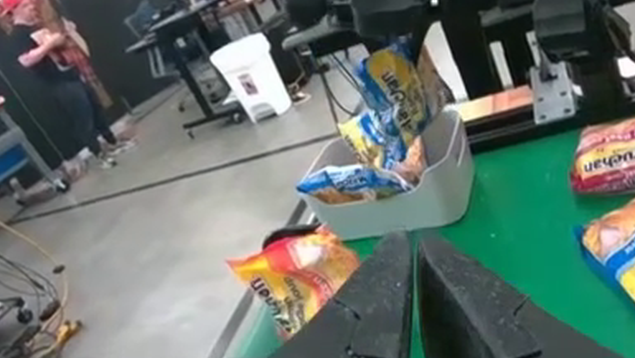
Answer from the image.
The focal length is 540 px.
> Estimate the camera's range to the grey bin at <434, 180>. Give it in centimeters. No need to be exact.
Depth: 56 cm.
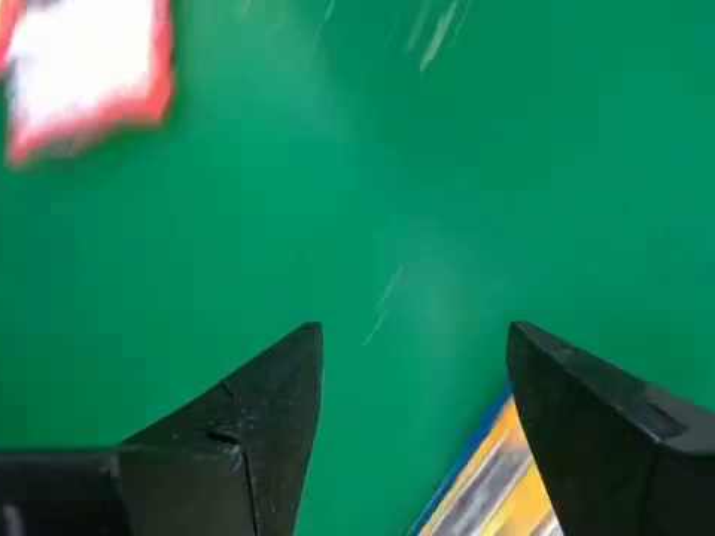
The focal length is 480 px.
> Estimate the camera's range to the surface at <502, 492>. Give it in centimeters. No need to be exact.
Depth: 19 cm.
